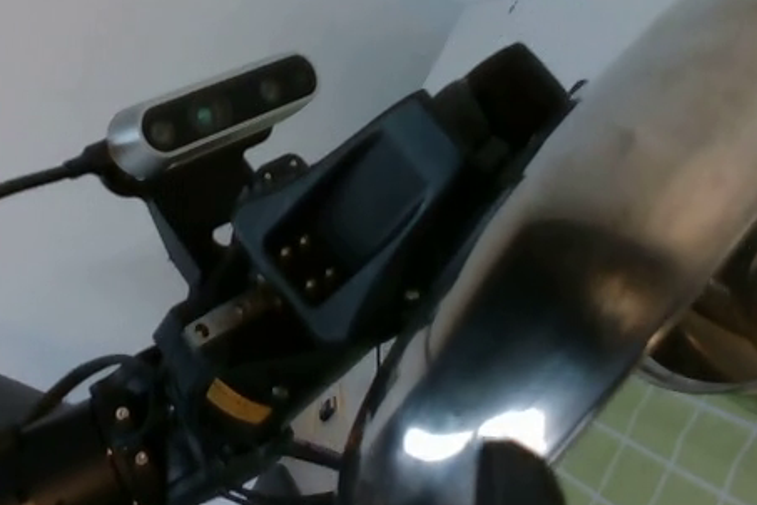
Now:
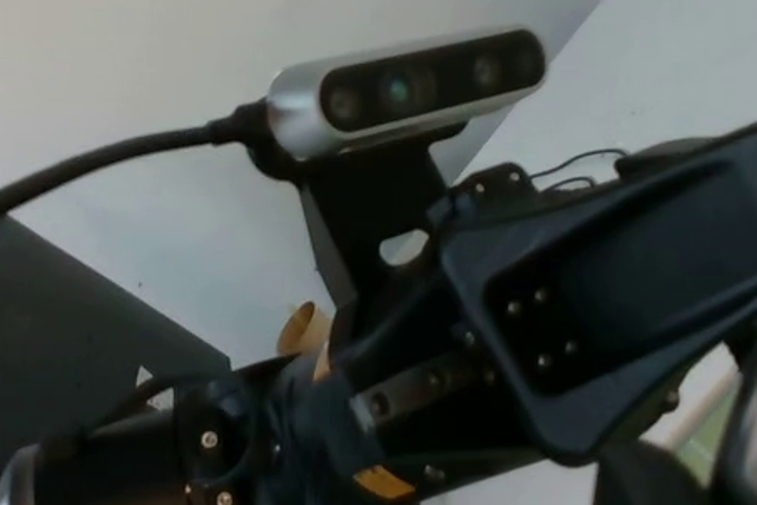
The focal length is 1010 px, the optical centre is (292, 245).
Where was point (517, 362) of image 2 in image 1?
moved
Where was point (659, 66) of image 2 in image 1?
hidden
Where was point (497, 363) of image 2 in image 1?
moved
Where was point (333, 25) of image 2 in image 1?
hidden
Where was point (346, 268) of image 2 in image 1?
moved
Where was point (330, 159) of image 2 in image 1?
moved
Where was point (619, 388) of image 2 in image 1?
moved
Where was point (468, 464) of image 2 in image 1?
moved
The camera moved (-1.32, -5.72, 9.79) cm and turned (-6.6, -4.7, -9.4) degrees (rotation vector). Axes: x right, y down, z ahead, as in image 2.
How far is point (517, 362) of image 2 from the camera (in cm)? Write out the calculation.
Same point in image 1: it moved, so can't triangulate
Depth ≈ 20.1 cm
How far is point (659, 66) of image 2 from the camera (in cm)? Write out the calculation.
Same point in image 1: hidden, so can't triangulate
Depth ≈ 90.9 cm
